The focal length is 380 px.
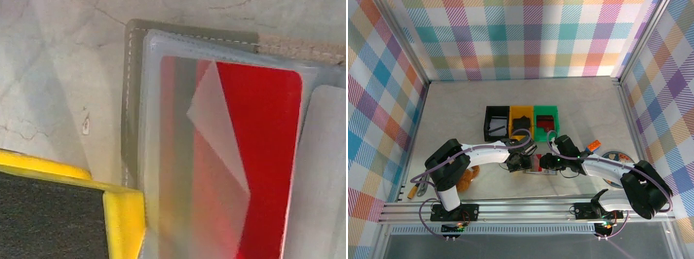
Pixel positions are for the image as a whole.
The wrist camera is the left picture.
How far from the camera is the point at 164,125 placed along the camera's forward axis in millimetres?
132

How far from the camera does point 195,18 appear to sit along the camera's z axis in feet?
0.439

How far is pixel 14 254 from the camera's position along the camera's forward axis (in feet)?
0.320

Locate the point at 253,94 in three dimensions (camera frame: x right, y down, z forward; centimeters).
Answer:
(2.2, -0.9, 10.3)

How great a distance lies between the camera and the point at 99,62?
0.174m

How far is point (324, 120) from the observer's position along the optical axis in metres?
0.092

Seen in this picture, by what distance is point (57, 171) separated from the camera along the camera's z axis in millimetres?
176

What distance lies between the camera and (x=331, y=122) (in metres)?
0.092

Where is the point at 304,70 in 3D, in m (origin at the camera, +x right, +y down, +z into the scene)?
(0.033, -0.015, 0.094)

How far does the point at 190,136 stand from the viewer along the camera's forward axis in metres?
0.122

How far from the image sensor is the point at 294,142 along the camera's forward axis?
0.318ft

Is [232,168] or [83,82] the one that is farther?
[83,82]

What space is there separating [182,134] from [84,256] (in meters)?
0.048

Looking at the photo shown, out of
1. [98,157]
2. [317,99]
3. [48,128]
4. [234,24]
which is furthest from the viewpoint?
[48,128]

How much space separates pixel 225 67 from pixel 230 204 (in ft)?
0.131

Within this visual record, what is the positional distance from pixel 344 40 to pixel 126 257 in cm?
8.8

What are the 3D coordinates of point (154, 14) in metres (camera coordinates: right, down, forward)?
(-0.007, -0.042, 0.148)

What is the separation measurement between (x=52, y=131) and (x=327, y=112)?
15.3 cm

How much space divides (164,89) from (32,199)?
0.178 ft

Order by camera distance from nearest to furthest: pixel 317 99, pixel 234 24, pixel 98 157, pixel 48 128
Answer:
1. pixel 317 99
2. pixel 234 24
3. pixel 98 157
4. pixel 48 128

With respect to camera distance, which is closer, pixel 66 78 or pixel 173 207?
pixel 173 207

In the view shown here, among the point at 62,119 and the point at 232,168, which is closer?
the point at 232,168
